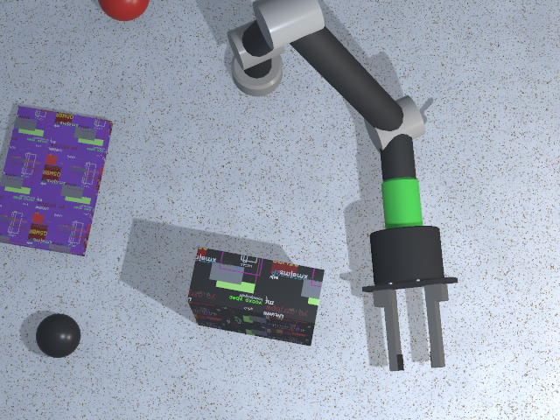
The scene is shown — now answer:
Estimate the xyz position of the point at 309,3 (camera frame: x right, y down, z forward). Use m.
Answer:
(0.030, -0.210, 1.164)

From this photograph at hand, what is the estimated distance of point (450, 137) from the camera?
1.564 meters

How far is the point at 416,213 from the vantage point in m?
1.372

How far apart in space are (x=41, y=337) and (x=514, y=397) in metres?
0.609

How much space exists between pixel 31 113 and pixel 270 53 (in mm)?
343

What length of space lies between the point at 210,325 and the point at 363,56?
432mm

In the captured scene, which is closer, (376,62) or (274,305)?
(274,305)

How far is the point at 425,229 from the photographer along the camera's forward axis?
135.0cm

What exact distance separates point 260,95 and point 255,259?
1.066ft

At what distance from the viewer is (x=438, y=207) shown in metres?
1.540

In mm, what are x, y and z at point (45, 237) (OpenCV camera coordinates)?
(-309, 36, 1513)

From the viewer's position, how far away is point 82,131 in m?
1.549

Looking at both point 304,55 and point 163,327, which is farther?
point 163,327

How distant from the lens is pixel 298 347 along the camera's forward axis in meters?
1.492

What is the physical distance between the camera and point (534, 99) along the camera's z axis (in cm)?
157.8

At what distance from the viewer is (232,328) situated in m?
1.470

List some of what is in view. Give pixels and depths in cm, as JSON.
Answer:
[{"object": "box", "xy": [255, 296], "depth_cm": 131.8}, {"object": "book", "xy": [52, 179], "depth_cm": 153.3}]

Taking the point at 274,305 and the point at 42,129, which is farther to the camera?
the point at 42,129
